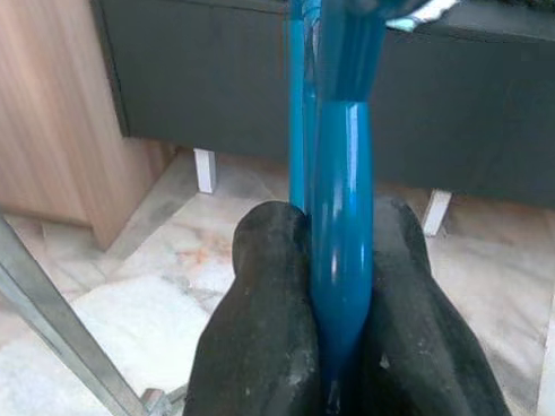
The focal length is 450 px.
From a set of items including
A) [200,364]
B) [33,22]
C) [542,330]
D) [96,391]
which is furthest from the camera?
[542,330]

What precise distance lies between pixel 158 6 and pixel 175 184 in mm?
496

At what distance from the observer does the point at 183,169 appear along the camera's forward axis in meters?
1.235

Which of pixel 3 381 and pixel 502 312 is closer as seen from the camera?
pixel 3 381

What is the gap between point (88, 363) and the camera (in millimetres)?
332

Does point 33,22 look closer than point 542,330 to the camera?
Yes

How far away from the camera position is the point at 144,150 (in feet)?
3.573

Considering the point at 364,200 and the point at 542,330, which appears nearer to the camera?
the point at 364,200

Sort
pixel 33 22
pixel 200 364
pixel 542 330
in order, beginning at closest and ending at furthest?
pixel 200 364 < pixel 33 22 < pixel 542 330

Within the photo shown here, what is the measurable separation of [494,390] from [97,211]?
0.991 meters

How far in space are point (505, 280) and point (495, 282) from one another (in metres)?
0.025

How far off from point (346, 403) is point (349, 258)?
0.021 m

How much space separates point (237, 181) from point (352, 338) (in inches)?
45.47

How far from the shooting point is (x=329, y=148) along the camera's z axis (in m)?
0.068

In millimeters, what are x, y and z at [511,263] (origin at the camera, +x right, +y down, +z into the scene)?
(540, 130, 1041)

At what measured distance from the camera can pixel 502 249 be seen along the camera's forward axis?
107.2 centimetres

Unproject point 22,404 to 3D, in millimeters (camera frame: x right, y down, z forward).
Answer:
(-428, 329, 769)

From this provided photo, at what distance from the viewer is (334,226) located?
0.214 ft

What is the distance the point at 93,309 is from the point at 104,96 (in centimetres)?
42.3

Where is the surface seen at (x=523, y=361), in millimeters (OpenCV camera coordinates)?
(477, 297, 871)

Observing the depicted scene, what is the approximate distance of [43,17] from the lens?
73.4 centimetres

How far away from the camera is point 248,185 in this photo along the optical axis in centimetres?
119.6

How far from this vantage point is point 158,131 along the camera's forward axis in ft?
3.182
